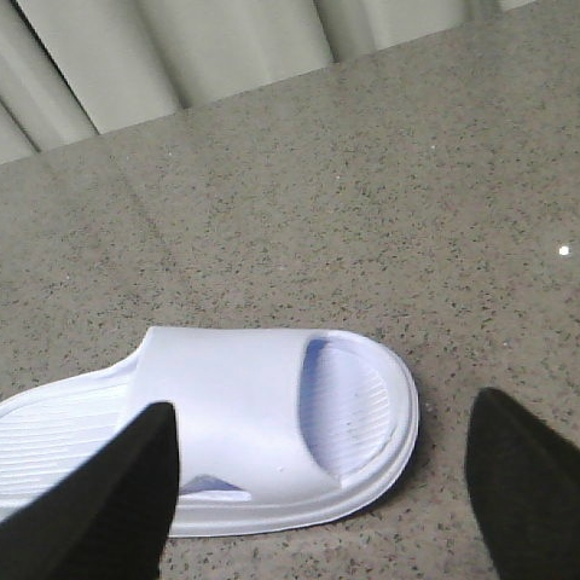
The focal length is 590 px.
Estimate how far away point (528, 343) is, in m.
0.290
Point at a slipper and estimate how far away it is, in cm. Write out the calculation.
Pixel: (297, 419)
Opposite edges: (181, 536), (183, 329)
Apparent span = sqrt((183 - 181)**2 + (536 - 329)**2) = 207 px
Real span ~ 9.3 cm
Distance from the camera = focal length * real span / apparent span = 590 * 9.3 / 207 = 26.5 cm
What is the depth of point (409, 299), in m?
0.335
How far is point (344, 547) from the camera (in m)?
0.245
